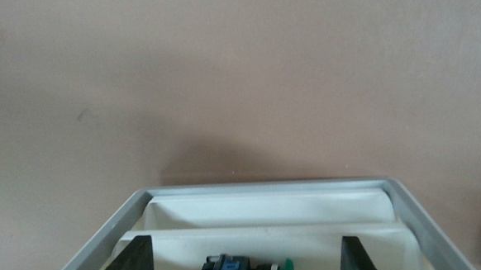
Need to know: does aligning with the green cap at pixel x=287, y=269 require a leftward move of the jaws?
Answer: No
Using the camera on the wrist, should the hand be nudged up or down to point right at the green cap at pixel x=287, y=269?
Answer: Down
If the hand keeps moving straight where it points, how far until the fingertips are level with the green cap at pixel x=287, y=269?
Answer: Approximately 9.5 cm
